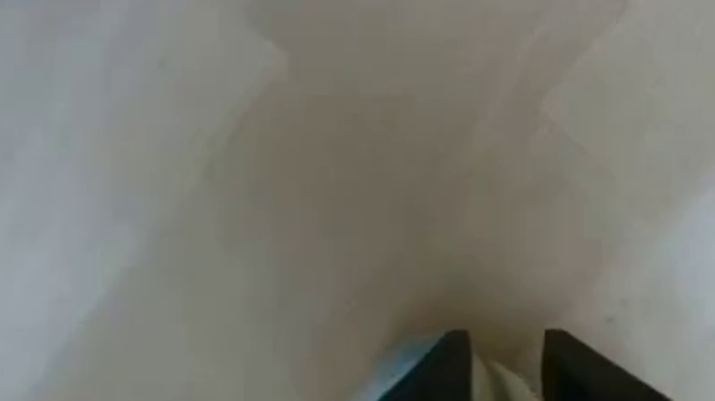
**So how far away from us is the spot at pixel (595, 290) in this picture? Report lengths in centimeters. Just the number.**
15.0

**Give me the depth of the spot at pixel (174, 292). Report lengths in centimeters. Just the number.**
13.9

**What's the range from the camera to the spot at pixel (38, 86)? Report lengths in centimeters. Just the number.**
12.2

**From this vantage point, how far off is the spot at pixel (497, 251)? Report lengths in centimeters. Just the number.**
14.4

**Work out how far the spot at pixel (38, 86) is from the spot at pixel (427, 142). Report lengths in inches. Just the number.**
3.0

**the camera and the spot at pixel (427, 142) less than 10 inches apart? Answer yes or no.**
yes

